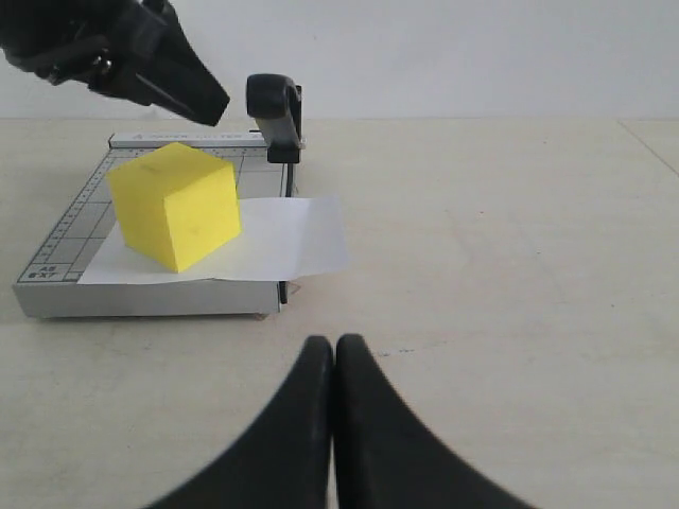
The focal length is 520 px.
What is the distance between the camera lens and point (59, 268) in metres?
0.370

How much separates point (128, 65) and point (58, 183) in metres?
0.345

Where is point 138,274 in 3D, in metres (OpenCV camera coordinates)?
(-0.135, 0.034, 0.365)

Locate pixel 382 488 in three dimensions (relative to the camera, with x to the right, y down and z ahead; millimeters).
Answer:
(6, 32, 63)

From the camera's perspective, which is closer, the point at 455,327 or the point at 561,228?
the point at 455,327

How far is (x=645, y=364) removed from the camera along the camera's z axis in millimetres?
350

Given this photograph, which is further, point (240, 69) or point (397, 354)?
point (240, 69)

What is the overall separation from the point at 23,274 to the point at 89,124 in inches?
13.33

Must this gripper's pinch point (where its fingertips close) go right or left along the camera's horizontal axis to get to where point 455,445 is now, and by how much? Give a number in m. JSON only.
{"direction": "right", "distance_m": 0.069}

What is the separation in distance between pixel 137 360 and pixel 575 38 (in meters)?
0.578

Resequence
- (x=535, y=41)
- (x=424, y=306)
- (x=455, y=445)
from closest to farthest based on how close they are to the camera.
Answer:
(x=455, y=445), (x=424, y=306), (x=535, y=41)

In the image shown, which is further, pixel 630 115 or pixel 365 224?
pixel 630 115

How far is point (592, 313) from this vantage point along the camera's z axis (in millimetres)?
388

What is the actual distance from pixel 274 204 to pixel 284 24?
0.276 m

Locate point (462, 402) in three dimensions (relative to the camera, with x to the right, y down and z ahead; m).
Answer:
(0.079, 0.110, 0.326)

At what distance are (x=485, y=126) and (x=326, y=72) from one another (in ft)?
0.680

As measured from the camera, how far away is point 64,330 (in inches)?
14.70

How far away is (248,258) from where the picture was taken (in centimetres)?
37.7

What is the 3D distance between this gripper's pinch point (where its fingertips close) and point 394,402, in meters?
0.035

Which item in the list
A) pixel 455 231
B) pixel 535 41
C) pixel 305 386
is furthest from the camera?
pixel 535 41

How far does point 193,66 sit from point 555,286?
0.310m

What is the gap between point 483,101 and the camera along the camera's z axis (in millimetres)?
662

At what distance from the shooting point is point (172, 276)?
1.186ft

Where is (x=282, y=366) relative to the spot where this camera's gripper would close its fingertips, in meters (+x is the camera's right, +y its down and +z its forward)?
(-0.034, 0.059, 0.227)

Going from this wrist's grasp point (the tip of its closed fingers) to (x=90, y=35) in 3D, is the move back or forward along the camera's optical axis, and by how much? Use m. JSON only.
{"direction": "forward", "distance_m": 0.116}

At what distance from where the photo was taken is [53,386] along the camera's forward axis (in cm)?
33.5

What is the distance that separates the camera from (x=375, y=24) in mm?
608
